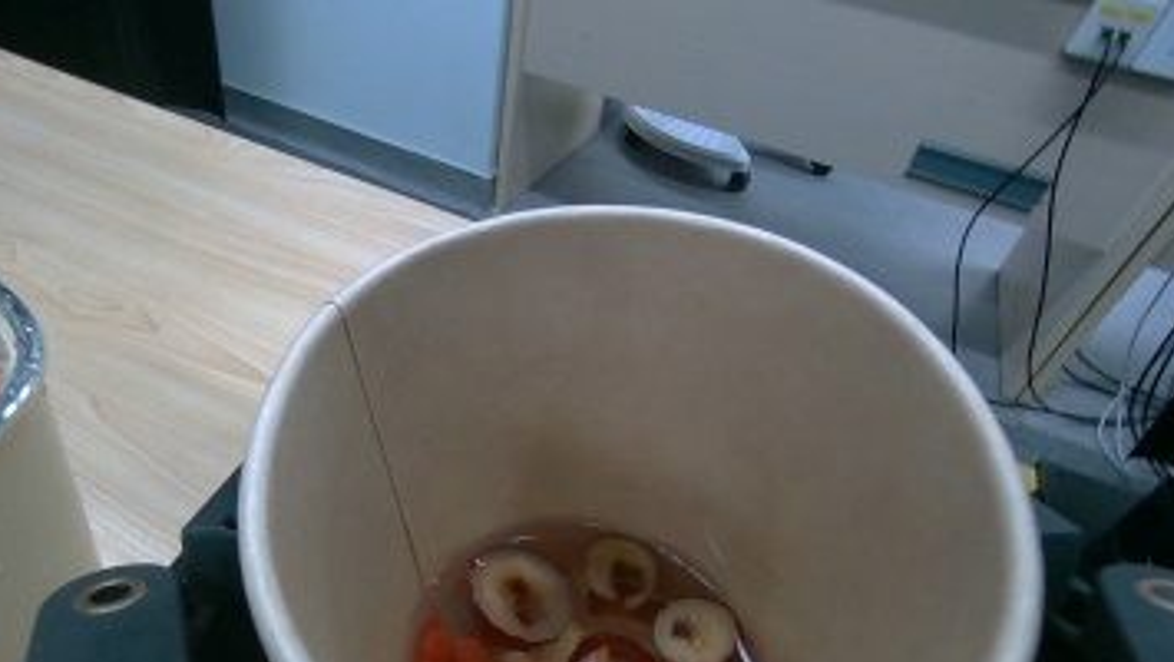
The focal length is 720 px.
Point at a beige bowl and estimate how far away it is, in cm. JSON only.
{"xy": [626, 369], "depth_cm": 11.9}
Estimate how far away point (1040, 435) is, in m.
1.367
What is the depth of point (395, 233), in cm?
43.8
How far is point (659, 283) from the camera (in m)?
0.105
